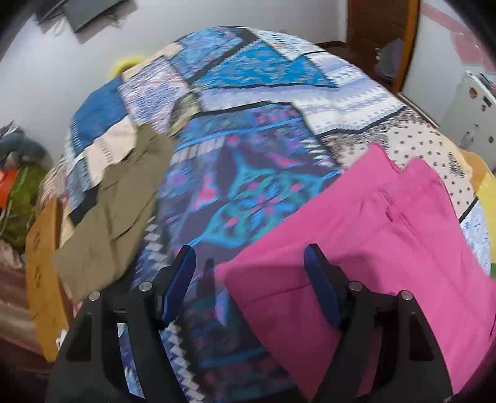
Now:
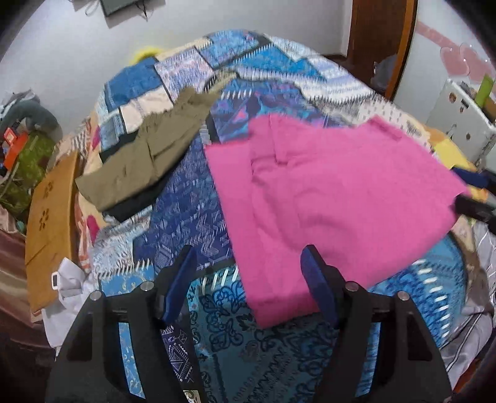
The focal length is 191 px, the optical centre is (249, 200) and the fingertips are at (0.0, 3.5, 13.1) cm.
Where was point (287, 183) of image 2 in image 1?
out of view
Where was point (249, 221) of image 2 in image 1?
out of view
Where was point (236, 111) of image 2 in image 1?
[198, 186]
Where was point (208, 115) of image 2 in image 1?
[158, 197]
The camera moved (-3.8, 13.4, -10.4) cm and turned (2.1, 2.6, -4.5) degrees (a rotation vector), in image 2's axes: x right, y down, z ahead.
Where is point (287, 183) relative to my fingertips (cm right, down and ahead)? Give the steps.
In image 1: out of view, so can't triangulate
Depth ≈ 14.4 cm
Right of the camera = (x - centre x) × depth / focal length = (287 - 249) × 14.4 / 191 = 2.9 cm
Down from the camera = (y - centre y) × depth / focal length = (183 - 200) × 14.4 / 191 = -1.3 cm
From the fingertips = (right, down, depth) - fingertips = (2.9, -1.3, 14.4) - (0.0, 3.5, 13.1) = (2.9, -4.8, 1.3) cm
Between the fingers? no
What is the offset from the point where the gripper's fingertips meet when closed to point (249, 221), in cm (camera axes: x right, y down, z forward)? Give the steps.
In image 1: out of view, so can't triangulate
Depth ≈ 14.4 cm
Right of the camera = (x - centre x) × depth / focal length = (249 - 249) × 14.4 / 191 = 0.0 cm
Down from the camera = (y - centre y) × depth / focal length = (221 - 200) × 14.4 / 191 = 1.6 cm
From the fingertips = (right, down, depth) - fingertips = (0.0, 1.6, 14.4) - (0.0, 3.5, 13.1) = (0.0, -1.9, 1.3) cm
Between the fingers? no
